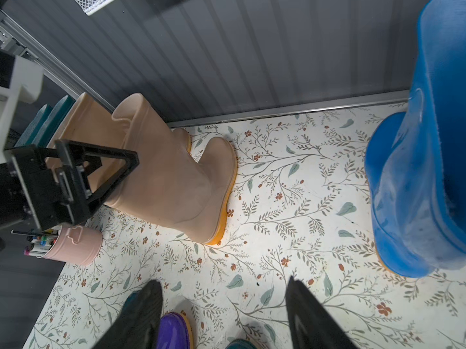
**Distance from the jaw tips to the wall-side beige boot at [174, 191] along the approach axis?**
23.2 centimeters ahead.

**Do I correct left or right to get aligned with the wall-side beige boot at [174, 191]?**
Left, that's it.

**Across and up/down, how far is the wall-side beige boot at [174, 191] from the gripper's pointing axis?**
You'd move 8.5 centimeters to the left and 9.8 centimeters down.

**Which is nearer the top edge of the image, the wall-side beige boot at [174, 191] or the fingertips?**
The wall-side beige boot at [174, 191] is nearer the top of the image than the fingertips.

